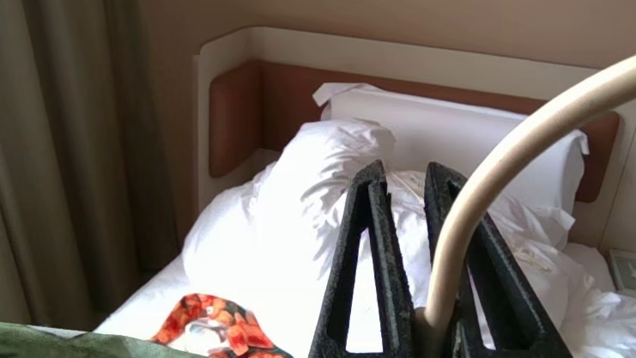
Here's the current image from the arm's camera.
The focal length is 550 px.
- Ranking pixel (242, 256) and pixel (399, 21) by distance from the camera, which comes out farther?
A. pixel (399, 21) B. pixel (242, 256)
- A.
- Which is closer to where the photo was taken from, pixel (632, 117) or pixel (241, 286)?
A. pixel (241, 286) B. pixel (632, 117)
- A.
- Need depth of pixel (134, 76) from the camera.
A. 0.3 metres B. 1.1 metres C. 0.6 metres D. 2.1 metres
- D.
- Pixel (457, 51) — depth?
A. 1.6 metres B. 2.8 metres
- A.
